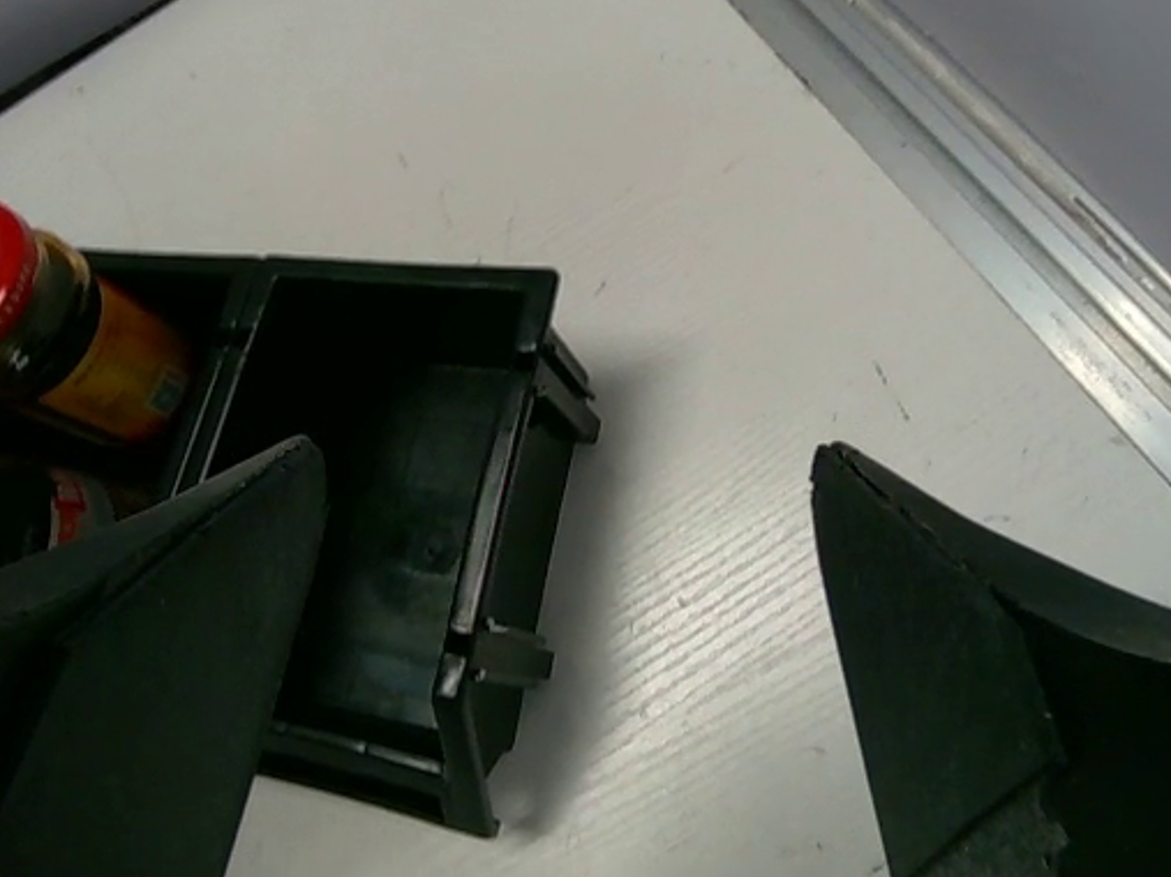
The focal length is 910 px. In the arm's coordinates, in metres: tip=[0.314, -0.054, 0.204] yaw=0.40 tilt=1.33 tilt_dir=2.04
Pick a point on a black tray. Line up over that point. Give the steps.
Black tray: at (437, 395)
Spot straight below the gripper: (745, 630)
Error right in the picture ≈ -0.123 m
Error up in the picture ≈ 0.100 m
Picture right, in the arm's axes = (cos(yaw), sin(yaw)) = (cos(0.40), sin(0.40)) = (0.921, 0.389)
Picture up, in the arm's axes = (-sin(yaw), cos(yaw)) = (-0.389, 0.921)
Move = error right * picture right + error up * picture up = -0.123 * (0.921, 0.389) + 0.100 * (-0.389, 0.921) = (-0.152, 0.044) m
Target = tip + move = (0.314, -0.054) + (-0.152, 0.044) = (0.162, -0.010) m
Length of the move = sqrt((-0.152)^2 + 0.044^2) = 0.158 m
Lined up already (within 0.02 m)? 0.158 >= 0.02, so no
